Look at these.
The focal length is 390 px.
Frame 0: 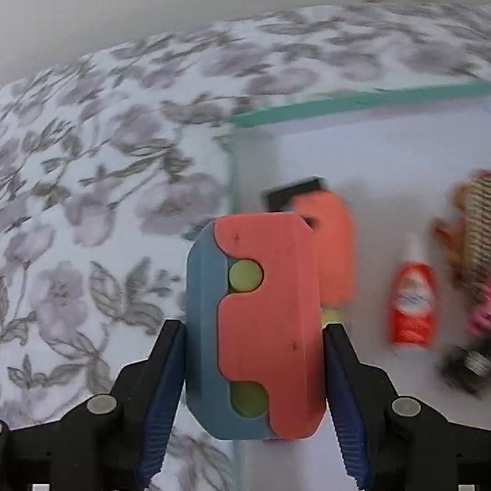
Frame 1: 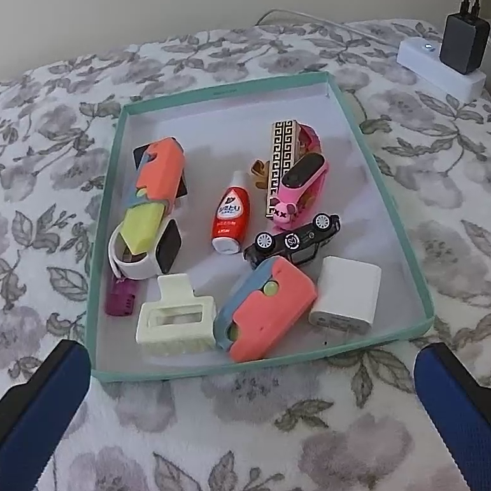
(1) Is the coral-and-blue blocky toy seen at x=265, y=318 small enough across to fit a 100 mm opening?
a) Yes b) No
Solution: a) Yes
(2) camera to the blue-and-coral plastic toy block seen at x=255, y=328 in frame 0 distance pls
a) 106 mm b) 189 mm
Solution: a) 106 mm
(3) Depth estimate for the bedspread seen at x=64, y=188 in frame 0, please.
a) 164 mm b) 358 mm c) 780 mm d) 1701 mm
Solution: b) 358 mm
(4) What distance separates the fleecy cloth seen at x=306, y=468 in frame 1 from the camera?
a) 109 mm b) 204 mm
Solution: b) 204 mm
